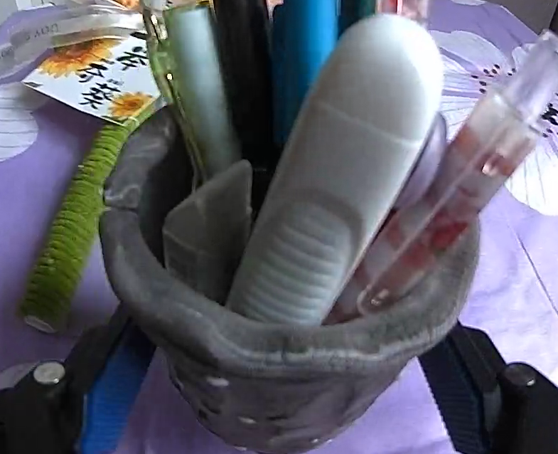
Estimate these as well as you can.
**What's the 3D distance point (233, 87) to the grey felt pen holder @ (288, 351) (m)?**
Roughly 0.05 m.

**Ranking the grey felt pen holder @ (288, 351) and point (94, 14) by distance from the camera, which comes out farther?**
Point (94, 14) is deeper.

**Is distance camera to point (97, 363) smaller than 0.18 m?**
Yes.

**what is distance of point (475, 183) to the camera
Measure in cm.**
5 cm from the camera.

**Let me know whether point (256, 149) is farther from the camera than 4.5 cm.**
Yes.

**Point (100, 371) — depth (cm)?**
Roughly 8 cm.

